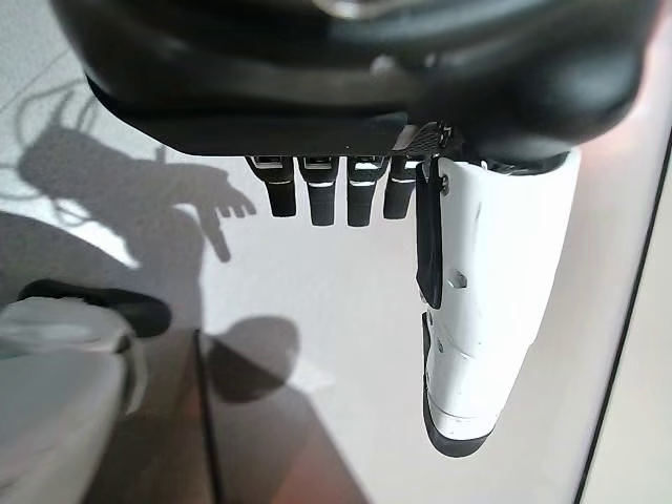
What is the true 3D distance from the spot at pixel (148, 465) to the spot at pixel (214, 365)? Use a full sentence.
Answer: The straight-line distance between the spot at pixel (148, 465) and the spot at pixel (214, 365) is 7.3 inches.
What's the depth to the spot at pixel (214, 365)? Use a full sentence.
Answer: The distance between the lens and the spot at pixel (214, 365) is 23.7 inches.
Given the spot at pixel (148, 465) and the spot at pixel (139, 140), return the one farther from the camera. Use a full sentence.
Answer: Of the pair the spot at pixel (148, 465) and the spot at pixel (139, 140), the one farther out is the spot at pixel (148, 465).
